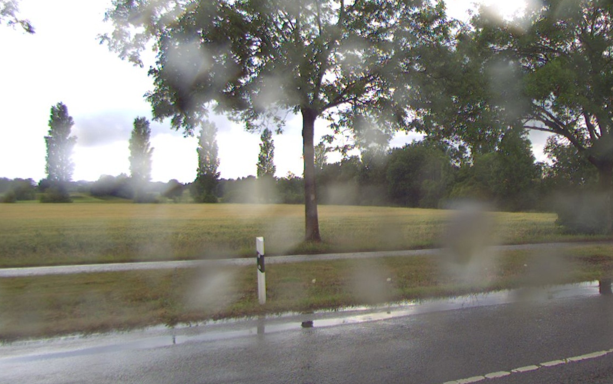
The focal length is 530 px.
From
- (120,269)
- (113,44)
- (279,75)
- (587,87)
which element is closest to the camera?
(120,269)

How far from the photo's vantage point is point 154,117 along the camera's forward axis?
15.0 metres

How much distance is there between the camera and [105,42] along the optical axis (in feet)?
54.5

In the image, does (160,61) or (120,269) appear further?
(160,61)

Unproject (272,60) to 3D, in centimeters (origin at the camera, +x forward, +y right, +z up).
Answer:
(1239, -75, 289)

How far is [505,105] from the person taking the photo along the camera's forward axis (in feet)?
69.0

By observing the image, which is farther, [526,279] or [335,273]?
[335,273]

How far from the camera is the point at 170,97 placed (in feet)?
47.6

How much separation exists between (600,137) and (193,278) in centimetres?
1828

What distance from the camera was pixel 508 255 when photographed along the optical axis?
1293 centimetres

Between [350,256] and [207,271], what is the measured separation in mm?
3544

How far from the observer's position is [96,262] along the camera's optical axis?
45.4 ft

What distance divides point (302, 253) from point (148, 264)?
4077 mm

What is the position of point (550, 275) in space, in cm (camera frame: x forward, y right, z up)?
(937, 452, -149)

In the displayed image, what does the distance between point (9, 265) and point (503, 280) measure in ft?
35.3

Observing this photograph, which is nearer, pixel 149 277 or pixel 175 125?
pixel 149 277

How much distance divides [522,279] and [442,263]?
2.62 meters

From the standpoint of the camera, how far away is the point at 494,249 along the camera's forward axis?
13964 millimetres

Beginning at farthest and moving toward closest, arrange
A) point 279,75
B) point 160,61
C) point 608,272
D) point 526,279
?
point 160,61, point 279,75, point 608,272, point 526,279

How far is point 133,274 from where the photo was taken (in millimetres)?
10597

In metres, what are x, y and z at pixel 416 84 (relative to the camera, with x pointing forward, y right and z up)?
(15.26, 3.20, 3.04)

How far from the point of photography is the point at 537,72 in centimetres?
1860

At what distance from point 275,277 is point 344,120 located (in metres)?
10.5
